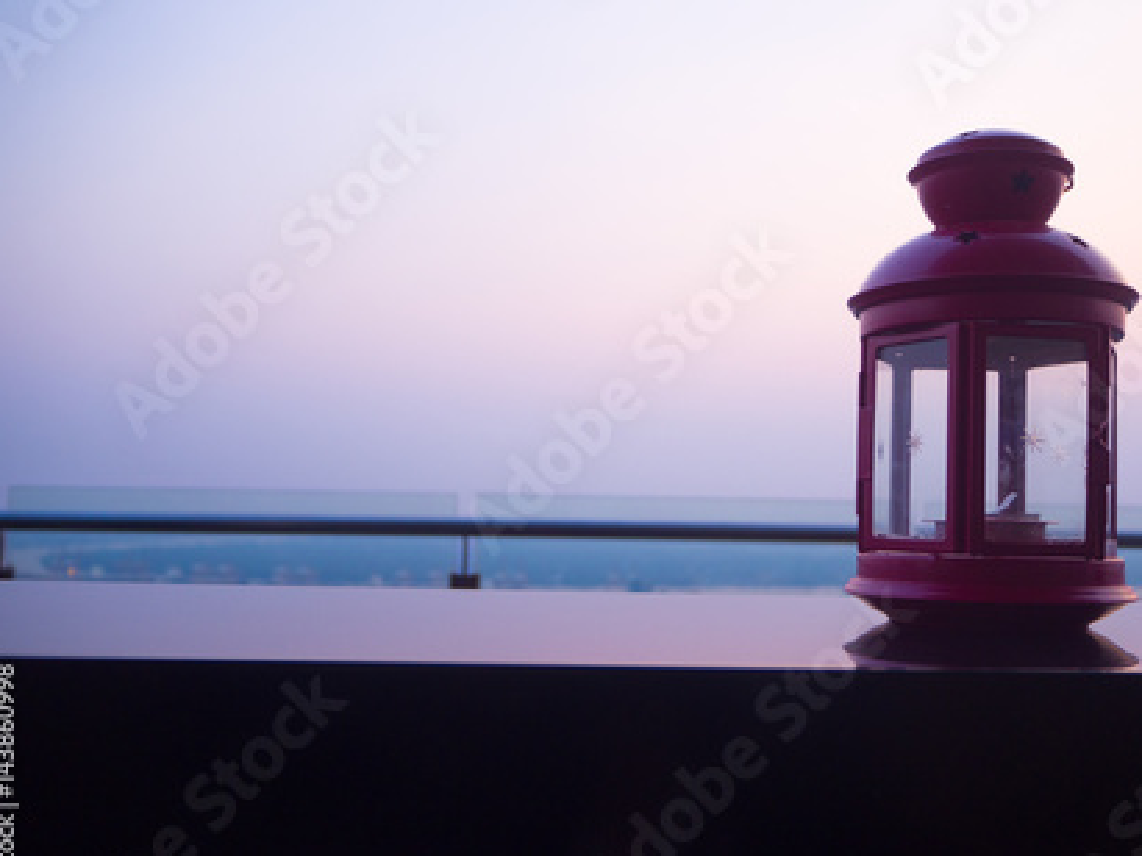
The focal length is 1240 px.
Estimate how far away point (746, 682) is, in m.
0.401
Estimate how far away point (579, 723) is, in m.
0.398
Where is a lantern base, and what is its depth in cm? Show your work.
Location: (990, 590)
Endpoints: (846, 587), (1135, 596)
Size in the image = √((1135 − 846)² + (596 − 587)²) = 289 px
Real size ≈ 11.5 cm
Depth = focal length × real size / size in the image = 1240 × 11.5 / 289 = 49.3 cm
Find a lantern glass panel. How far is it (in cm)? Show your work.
Location: (1035, 440)
Endpoints: (1035, 543), (1037, 337)
Size in the image = √((1037 − 1035)² + (543 − 337)²) = 206 px
Real size ≈ 9.3 cm
Depth = focal length × real size / size in the image = 1240 × 9.3 / 206 = 56.0 cm
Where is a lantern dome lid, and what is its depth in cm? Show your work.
Location: (993, 226)
Endpoints: (871, 273), (1104, 257)
Size in the image = √((1104 − 871)² + (273 − 257)²) = 234 px
Real size ≈ 10.2 cm
Depth = focal length × real size / size in the image = 1240 × 10.2 / 234 = 54.1 cm
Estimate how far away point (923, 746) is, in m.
0.404
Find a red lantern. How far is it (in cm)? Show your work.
Location: (987, 401)
Endpoints: (987, 623), (993, 129)
Size in the image = √((993 − 987)² + (623 − 129)²) = 494 px
Real size ≈ 20.9 cm
Depth = focal length × real size / size in the image = 1240 × 20.9 / 494 = 52.5 cm
